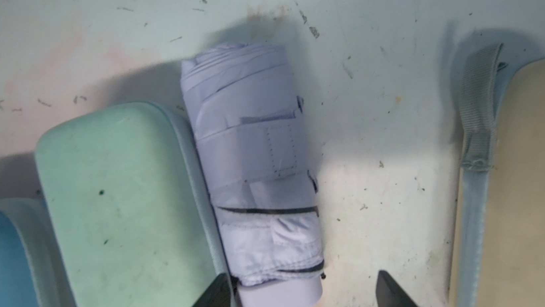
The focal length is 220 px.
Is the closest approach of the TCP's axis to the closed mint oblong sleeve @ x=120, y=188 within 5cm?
no
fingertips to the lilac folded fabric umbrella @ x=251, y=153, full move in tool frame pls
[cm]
left: 2.7 / up: 3.0 / forward: 5.2
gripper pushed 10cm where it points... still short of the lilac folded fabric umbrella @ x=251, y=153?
no
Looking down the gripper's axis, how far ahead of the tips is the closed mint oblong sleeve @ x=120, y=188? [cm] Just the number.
3.6
